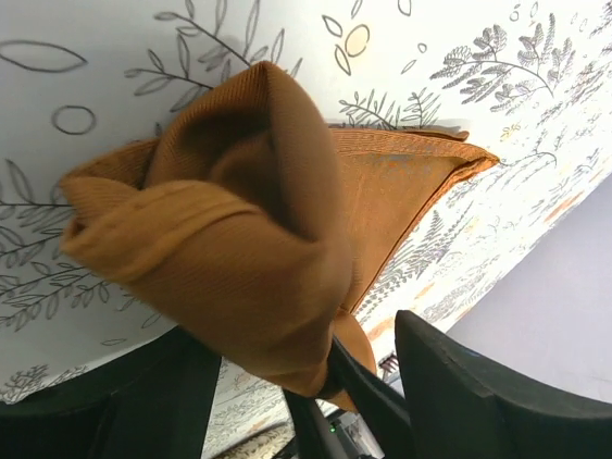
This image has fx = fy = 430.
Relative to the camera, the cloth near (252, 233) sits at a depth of 3 inches.
